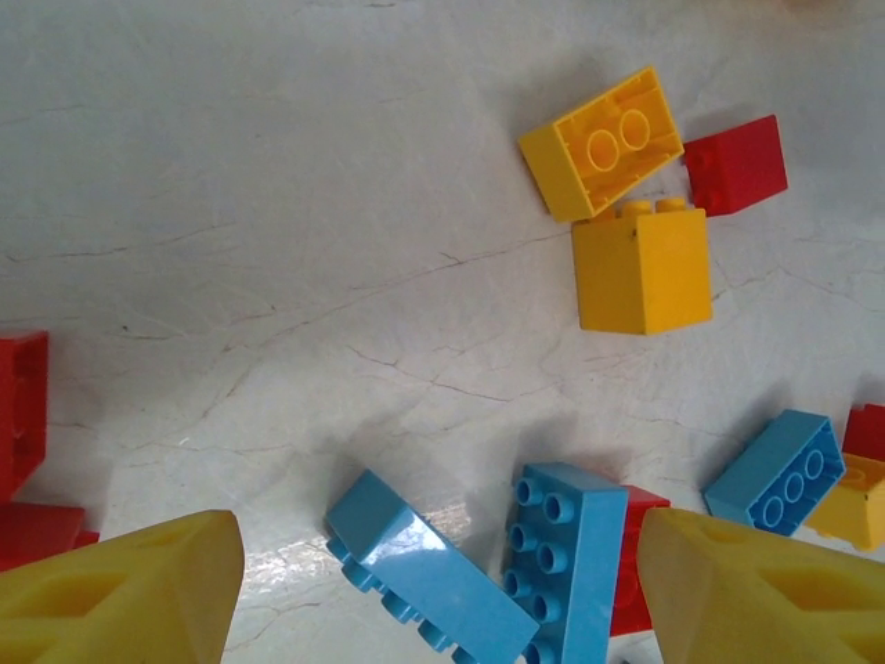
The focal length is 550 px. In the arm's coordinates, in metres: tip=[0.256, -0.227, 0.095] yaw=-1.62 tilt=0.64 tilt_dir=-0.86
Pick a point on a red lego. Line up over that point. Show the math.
Red lego: at (22, 352)
Spot straight below the gripper: (315, 447)
Gap right in the image ≈ -0.068 m
Gap up in the image ≈ 0.032 m
Image right, in the arm's axes = (cos(yaw), sin(yaw)) = (cos(-1.62), sin(-1.62)) = (-0.049, -0.999)
Image up, in the arm's axes = (-sin(yaw), cos(yaw)) = (0.999, -0.049)
Move = gap right × image right + gap up × image up = -0.068 × (-0.049, -0.999) + 0.032 × (0.999, -0.049) = (0.035, 0.066) m
Target = tip + move = (0.256, -0.227) + (0.035, 0.066) = (0.291, -0.161) m
Length of the move = √(0.035² + 0.066²) = 0.075 m
Lined up already (within 0.02 m)? 0.075 ≥ 0.02, so no
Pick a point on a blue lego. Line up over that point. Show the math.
Blue lego: at (392, 552)
Spot straight below the gripper: (315, 447)
Gap right in the image ≈ 0.010 m
Gap up in the image ≈ -0.023 m
Image right, in the arm's axes = (cos(yaw), sin(yaw)) = (cos(-1.62), sin(-1.62)) = (-0.049, -0.999)
Image up, in the arm's axes = (-sin(yaw), cos(yaw)) = (0.999, -0.049)
Move = gap right × image right + gap up × image up = 0.010 × (-0.049, -0.999) + (-0.023) × (0.999, -0.049) = (-0.023, -0.009) m
Target = tip + move = (0.256, -0.227) + (-0.023, -0.009) = (0.233, -0.236) m
Length of the move = √((-0.023)² + (-0.009)²) = 0.025 m
Lined up already (within 0.02 m)? 0.025 ≥ 0.02, so no
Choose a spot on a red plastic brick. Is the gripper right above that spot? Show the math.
Red plastic brick: at (736, 165)
Spot straight below the gripper: (315, 447)
Gap right in the image ≈ 0.160 m
Gap up in the image ≈ 0.096 m
Image right, in the arm's axes = (cos(yaw), sin(yaw)) = (cos(-1.62), sin(-1.62)) = (-0.049, -0.999)
Image up, in the arm's axes = (-sin(yaw), cos(yaw)) = (0.999, -0.049)
Move = gap right × image right + gap up × image up = 0.160 × (-0.049, -0.999) + 0.096 × (0.999, -0.049) = (0.088, -0.165) m
Target = tip + move = (0.256, -0.227) + (0.088, -0.165) = (0.344, -0.392) m
Length of the move = √(0.088² + (-0.165)²) = 0.187 m
Lined up (within 0.02 m)? 0.187 ≥ 0.02, so no
